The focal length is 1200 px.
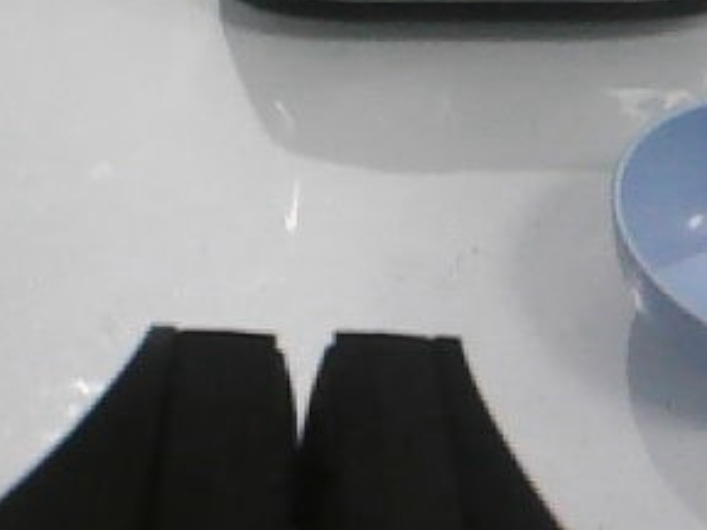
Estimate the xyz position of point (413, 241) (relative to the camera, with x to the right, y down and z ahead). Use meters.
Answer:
(0.024, -0.010, 0.492)

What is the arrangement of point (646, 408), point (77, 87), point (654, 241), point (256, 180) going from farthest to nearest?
point (77, 87) > point (256, 180) > point (654, 241) > point (646, 408)

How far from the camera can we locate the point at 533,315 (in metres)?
0.469

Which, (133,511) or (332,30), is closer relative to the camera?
(133,511)

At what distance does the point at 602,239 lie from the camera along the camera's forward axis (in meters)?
0.497

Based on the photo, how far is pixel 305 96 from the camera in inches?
21.73

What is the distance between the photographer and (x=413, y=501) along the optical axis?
9.0 cm

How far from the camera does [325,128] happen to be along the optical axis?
53.7cm

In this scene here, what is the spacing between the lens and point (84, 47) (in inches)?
22.52

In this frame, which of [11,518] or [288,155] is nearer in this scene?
[11,518]

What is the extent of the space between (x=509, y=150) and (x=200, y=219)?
14.0 cm

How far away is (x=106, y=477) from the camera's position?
88 millimetres

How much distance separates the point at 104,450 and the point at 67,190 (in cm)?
43.0

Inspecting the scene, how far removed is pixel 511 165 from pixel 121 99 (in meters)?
0.181

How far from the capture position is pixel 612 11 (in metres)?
0.566

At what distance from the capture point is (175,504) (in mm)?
88

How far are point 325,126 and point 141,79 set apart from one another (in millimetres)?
93

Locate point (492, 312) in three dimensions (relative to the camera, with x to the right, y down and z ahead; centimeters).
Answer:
(5.3, 1.8, 46.9)

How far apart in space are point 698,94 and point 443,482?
49.8cm

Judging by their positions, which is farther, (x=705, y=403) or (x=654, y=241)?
(x=654, y=241)

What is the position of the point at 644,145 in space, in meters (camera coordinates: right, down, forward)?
(0.109, -0.045, 0.455)

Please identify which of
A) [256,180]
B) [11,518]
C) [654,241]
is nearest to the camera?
[11,518]

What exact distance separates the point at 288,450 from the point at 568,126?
1.518ft
